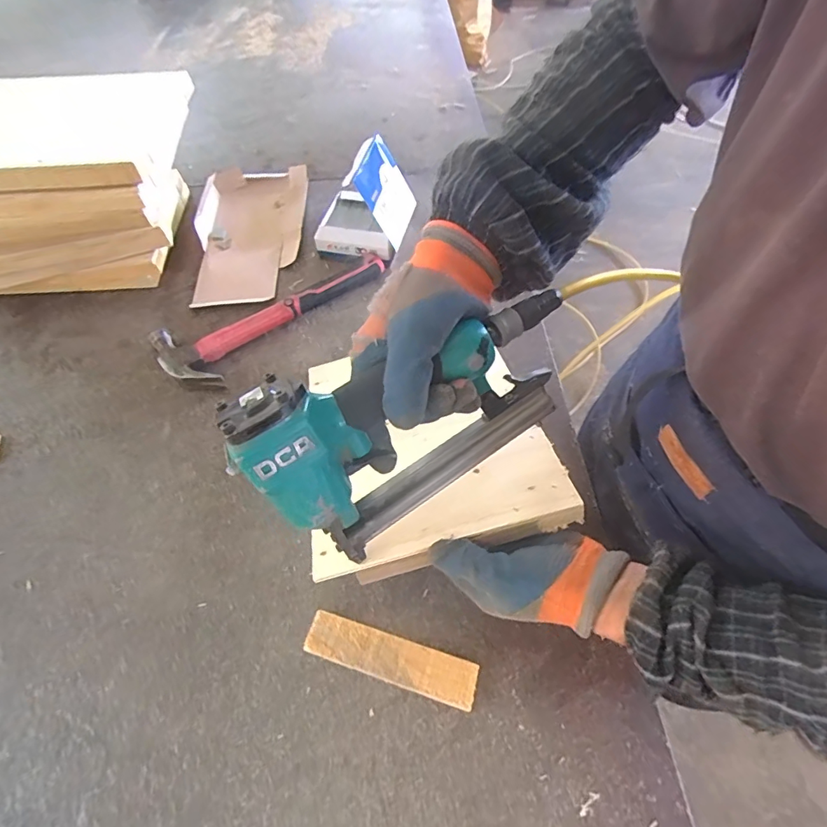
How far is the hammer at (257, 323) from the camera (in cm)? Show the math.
Edges: (153, 349), (385, 268)
True size across the line of sight ≈ 34.3 cm
Size in the image = √((385 − 153)² + (349 − 268)²) = 246 px
Focal length ≈ 480 px
Distance from the camera = focal length × true size ÷ size in the image = 480 × 34.3 ÷ 246 = 66.9 cm
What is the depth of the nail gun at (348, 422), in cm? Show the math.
Edges: (228, 469), (551, 371)
True size across the line of sight ≈ 26.5 cm
Size in the image = √((551 − 228)² + (469 − 371)²) = 338 px
Distance from the camera = focal length × true size ÷ size in the image = 480 × 26.5 ÷ 338 = 37.6 cm
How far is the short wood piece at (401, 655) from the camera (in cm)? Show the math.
Edges: (309, 629), (476, 689)
True size across the line of sight ≈ 16.0 cm
Size in the image = √((476 − 309)² + (689 − 629)²) = 177 px
Distance from the camera = focal length × true size ÷ size in the image = 480 × 16.0 ÷ 177 = 43.4 cm
